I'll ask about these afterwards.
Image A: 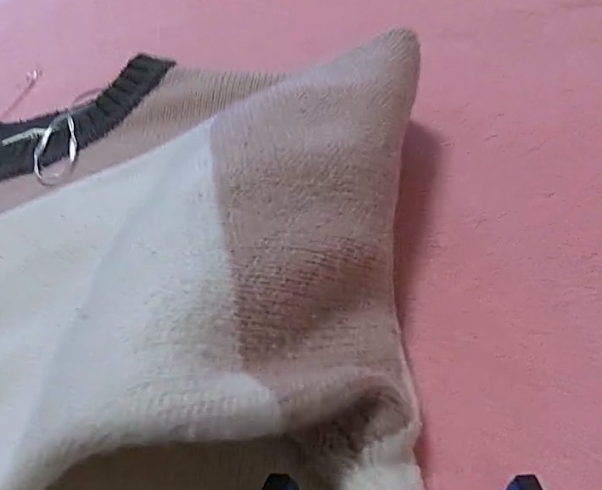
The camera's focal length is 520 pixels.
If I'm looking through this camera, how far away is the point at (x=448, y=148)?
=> 0.212 meters
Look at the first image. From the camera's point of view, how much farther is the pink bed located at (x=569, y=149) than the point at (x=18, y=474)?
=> 0.094 meters
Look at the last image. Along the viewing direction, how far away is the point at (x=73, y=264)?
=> 0.170 meters
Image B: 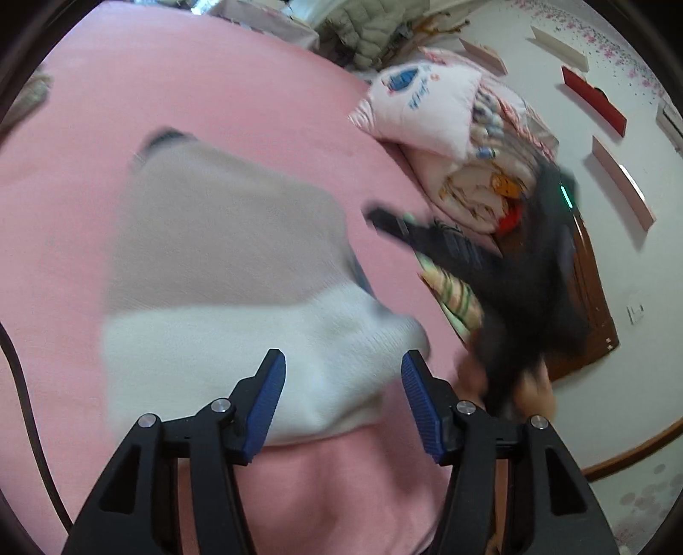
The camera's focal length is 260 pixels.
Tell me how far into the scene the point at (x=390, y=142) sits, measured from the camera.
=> 0.795 meters
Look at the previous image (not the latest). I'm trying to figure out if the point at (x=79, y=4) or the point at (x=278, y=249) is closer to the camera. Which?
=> the point at (x=278, y=249)
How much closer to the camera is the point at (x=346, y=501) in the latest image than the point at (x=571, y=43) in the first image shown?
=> 0.105 meters
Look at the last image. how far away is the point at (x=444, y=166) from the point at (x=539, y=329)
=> 0.712 meters
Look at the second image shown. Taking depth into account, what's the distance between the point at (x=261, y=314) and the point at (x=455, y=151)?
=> 0.634 meters
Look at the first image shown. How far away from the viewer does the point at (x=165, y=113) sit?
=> 0.245 meters
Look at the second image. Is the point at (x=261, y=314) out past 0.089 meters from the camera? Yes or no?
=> yes
